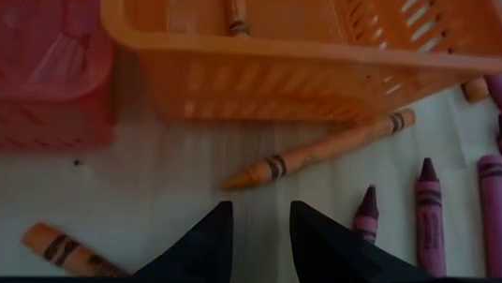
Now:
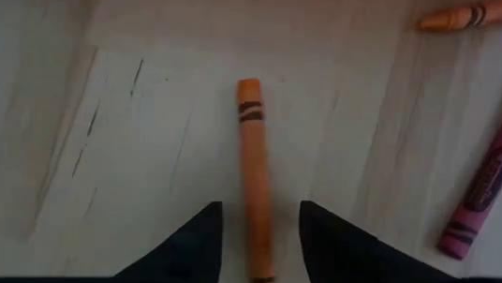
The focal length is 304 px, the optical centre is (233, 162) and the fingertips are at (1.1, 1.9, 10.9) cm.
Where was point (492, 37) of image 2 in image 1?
[306, 177]
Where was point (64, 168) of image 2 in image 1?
out of view
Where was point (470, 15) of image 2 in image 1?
[270, 170]
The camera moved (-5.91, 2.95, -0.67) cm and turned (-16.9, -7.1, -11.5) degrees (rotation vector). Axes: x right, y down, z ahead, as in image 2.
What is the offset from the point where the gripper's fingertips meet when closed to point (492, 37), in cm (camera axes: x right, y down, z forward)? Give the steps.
In image 1: (306, 177)
Lens distortion: small
Without the rotation = (306, 177) rotated by (16.9, 7.1, 11.5) degrees = (354, 105)
Parallax in x = 354 − 492 = -138 px
Pixels from centre = 354 − 233 = 121 px
Depth = (focal length × move right − pixels from centre × move ahead) ÷ parallax = (304 × (-5.91) − 121 × (-0.67)) ÷ (-138) = (-1796.64 − (-81.07)) ÷ (-138) = -1715.57 ÷ (-138) = 12.4 cm
Right of the camera ≈ 10.7 cm
Down from the camera ≈ -5.2 cm
From the fingertips = (right, down, depth) − fingertips = (10.7, -5.2, 12.4) − (1.1, 1.9, 10.9) = (9.6, -7.1, 1.5) cm
Between the fingers? no
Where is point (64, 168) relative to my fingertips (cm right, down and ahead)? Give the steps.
In image 1: out of view, so can't triangulate
Depth ≈ 10.3 cm
Right of the camera = (x − centre x) × depth ÷ focal length = (64 − 233) × 10.3 ÷ 304 = -5.7 cm
Down from the camera = (y − centre y) × depth ÷ focal length = (168 − 162) × 10.3 ÷ 304 = 0.2 cm
From the fingertips = (right, down, depth) − fingertips = (-5.7, 0.2, 10.3) − (1.1, 1.9, 10.9) = (-6.8, -1.7, -0.6) cm
Between the fingers? no
